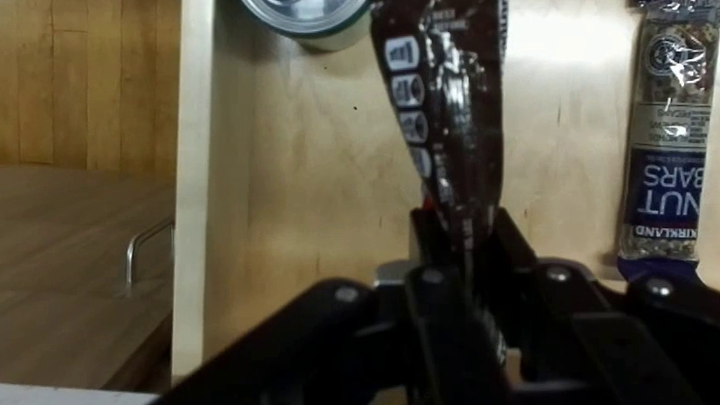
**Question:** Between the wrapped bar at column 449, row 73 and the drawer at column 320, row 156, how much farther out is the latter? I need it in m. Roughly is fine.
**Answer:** 0.19 metres

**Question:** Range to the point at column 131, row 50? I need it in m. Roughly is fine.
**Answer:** 1.00 metres

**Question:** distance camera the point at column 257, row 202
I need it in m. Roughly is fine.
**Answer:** 0.33 metres

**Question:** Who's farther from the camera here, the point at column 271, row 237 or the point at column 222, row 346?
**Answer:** the point at column 271, row 237

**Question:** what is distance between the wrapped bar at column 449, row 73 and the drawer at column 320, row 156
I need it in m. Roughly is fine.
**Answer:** 0.19 metres

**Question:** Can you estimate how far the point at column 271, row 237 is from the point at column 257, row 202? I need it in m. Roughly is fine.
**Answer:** 0.02 metres

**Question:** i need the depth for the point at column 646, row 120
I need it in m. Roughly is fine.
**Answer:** 0.31 metres

